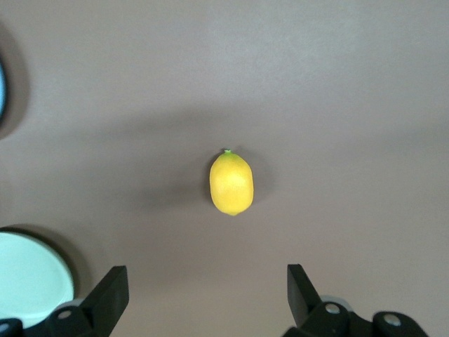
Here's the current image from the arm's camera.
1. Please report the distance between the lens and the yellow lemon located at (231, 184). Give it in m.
Around 0.353 meters
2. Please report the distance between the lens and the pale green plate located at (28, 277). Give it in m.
Around 0.454 meters
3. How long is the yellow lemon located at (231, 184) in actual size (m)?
Around 0.087 meters
